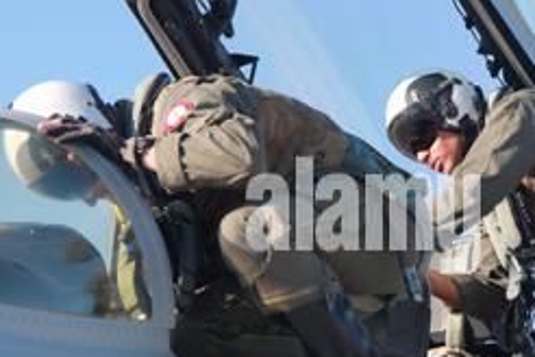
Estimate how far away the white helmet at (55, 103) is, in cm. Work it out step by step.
Edges: (11, 101), (113, 120)
Physical span ~ 38.3 cm
Span in the image = sqrt((113 - 11)**2 + (120 - 101)**2) = 104 px
Focal length ~ 1540 px
Distance = focal length * physical span / span in the image = 1540 * 38.3 / 104 = 567.1 cm
